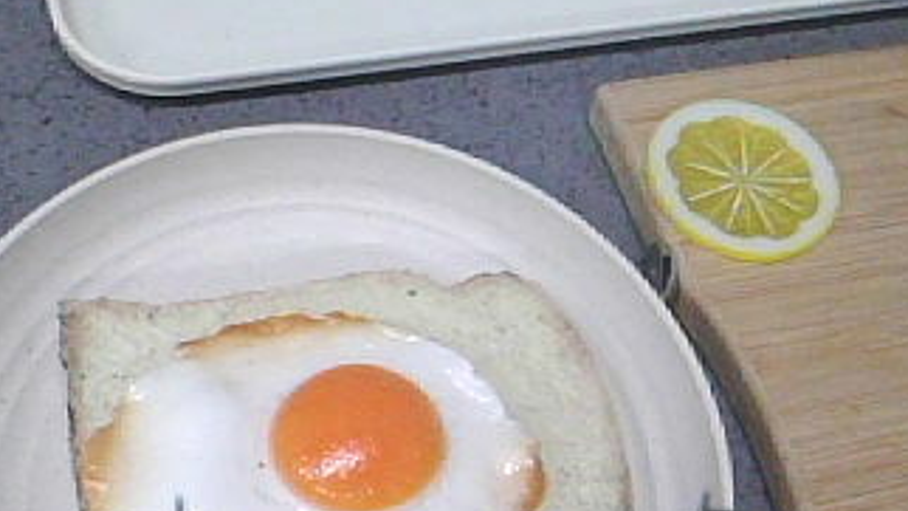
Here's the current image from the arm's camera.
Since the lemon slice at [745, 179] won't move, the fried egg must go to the right in the image to meet it.
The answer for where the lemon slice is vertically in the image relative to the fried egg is up.
